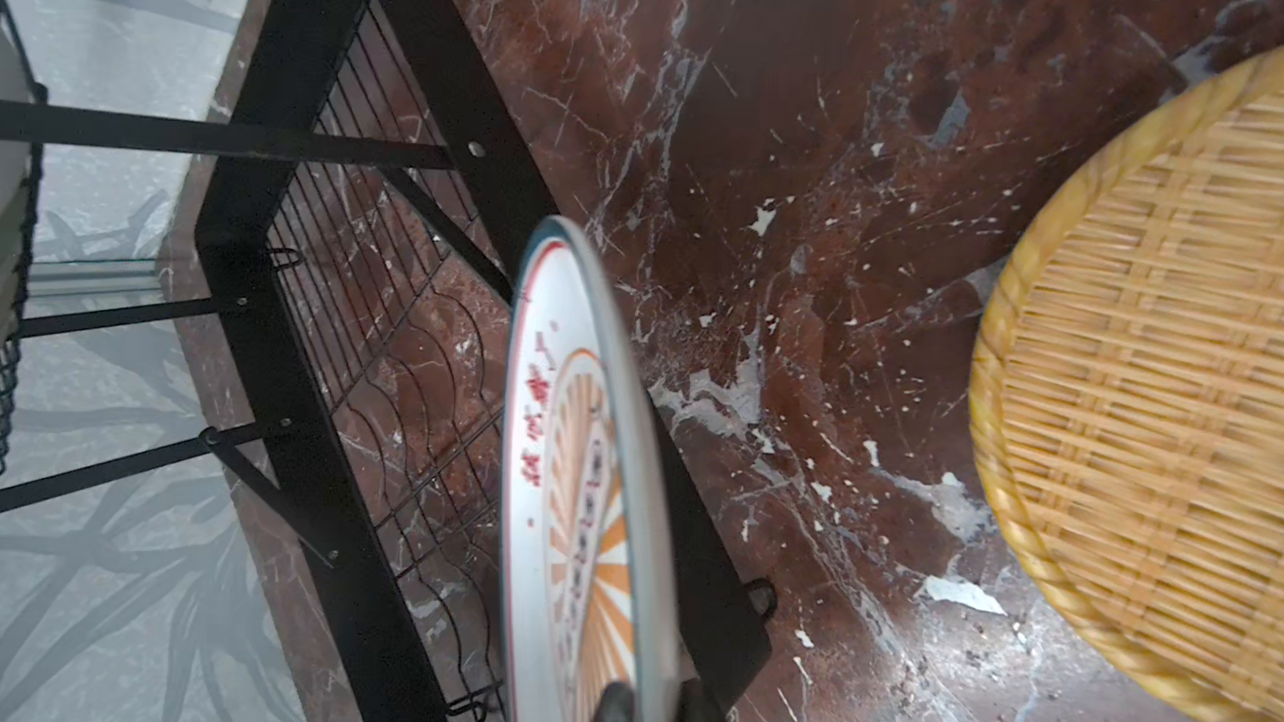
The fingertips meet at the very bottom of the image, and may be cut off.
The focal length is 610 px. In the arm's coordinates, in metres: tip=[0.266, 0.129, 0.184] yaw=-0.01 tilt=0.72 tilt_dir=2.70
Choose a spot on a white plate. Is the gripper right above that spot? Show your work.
White plate: at (584, 496)
Where the gripper would land: (947, 431)
Gap right in the image ~ -0.061 m
Gap up in the image ~ 0.001 m
Image right, in the arm's axes = (cos(yaw), sin(yaw)) = (cos(-0.01), sin(-0.01)) = (1.000, -0.010)
Image up, in the arm's axes = (-sin(yaw), cos(yaw)) = (0.010, 1.000)
Move = gap right * image right + gap up * image up = -0.061 * (1.000, -0.010) + 0.001 * (0.010, 1.000) = (-0.061, 0.002) m
Target = tip + move = (0.266, 0.129) + (-0.061, 0.002) = (0.205, 0.131) m
Distance to move = sqrt((-0.061)**2 + 0.002**2) = 0.061 m
Lined up (within 0.02 m)? 0.061 >= 0.02, so no
